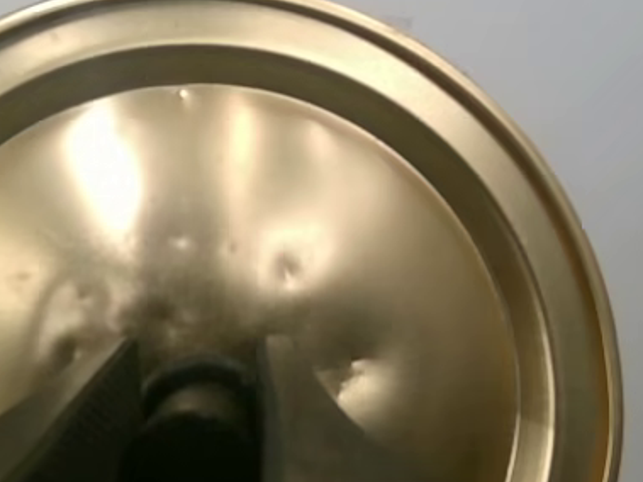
Say the depth of the point at (369, 72).
A) 0.132 m
B) 0.065 m
-> A) 0.132 m
How far is the point at (99, 16) from me, looking through this camera?
A) 0.061 m
B) 0.124 m
-> B) 0.124 m
How far apart are the point at (448, 73) and the point at (99, 16) in real space, point to point?
A) 0.070 m
B) 0.032 m
-> A) 0.070 m
Depth reading at the point at (323, 61)?
A) 0.275 m
B) 0.131 m
-> B) 0.131 m
Tell me if the point at (78, 255) is beyond 0.33 m from the camera.
A) Yes
B) No
-> B) No
please estimate depth for the point at (184, 347)
A) 0.135 m
B) 0.579 m
C) 0.280 m
-> A) 0.135 m
Check: the point at (448, 73) nearer than 0.06 m to camera?
A) No
B) Yes
-> A) No
